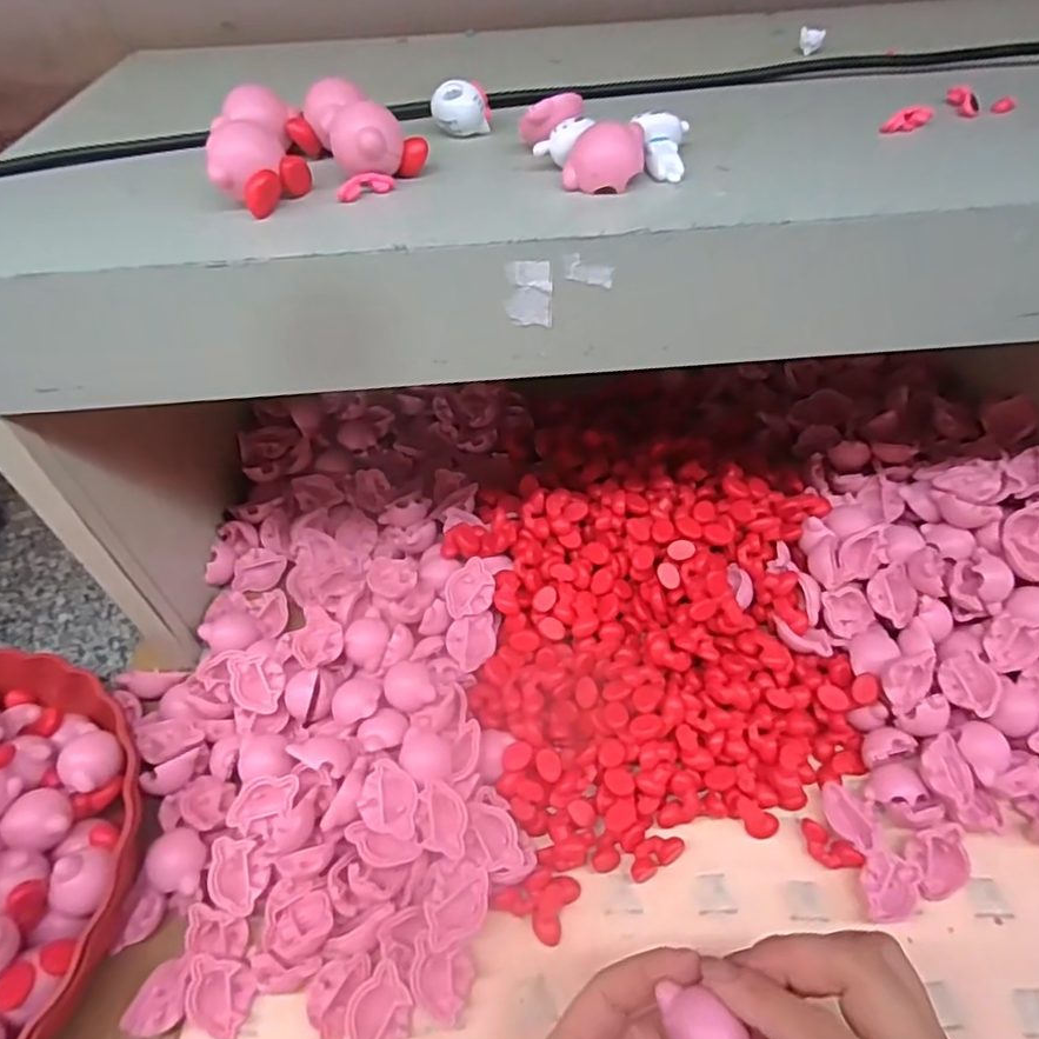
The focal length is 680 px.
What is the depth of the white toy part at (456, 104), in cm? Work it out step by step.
Edge pixels: (430, 108), (490, 108)
True span ≈ 2.7 cm
Span in pixels = 490 − 430 = 60 px
Depth = focal length × true span ÷ span in pixels = 680 × 2.7 ÷ 60 = 30.6 cm
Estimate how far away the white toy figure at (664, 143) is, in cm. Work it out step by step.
Edge pixels: (661, 112), (661, 182)
True span ≈ 2.8 cm
Span in pixels = 182 − 112 = 70 px
Depth = focal length × true span ÷ span in pixels = 680 × 2.8 ÷ 70 = 27.2 cm
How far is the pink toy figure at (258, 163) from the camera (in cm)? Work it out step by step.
Edge pixels: (214, 124), (299, 197)
True span ≈ 4.3 cm
Span in pixels = √((299 − 214)² + (197 − 124)²) = 112 px
Depth = focal length × true span ÷ span in pixels = 680 × 4.3 ÷ 112 = 26.1 cm
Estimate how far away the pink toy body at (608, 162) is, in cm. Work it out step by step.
Edge pixels: (563, 165), (644, 165)
True span ≈ 3.2 cm
Span in pixels = 644 − 563 = 81 px
Depth = focal length × true span ÷ span in pixels = 680 × 3.2 ÷ 81 = 26.9 cm
